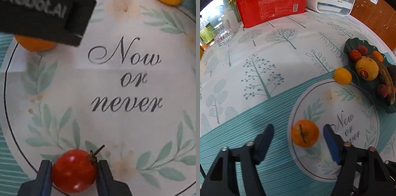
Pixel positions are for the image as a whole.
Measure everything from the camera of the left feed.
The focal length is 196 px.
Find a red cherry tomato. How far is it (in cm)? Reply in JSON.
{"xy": [73, 170], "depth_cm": 11.1}
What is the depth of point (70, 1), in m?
0.059
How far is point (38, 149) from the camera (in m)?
0.138
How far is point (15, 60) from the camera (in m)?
0.157
